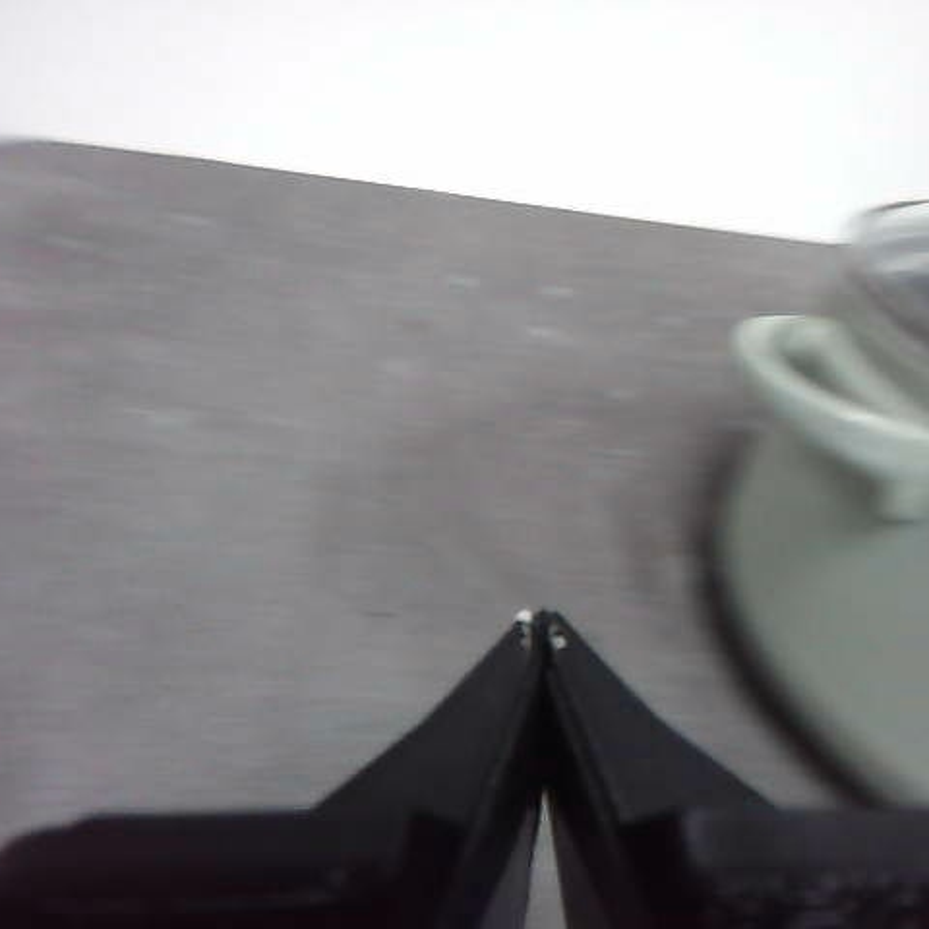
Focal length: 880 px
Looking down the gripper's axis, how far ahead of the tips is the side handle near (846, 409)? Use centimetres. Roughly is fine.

9

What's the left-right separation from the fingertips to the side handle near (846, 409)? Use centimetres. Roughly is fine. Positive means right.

7

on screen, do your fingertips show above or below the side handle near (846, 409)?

below

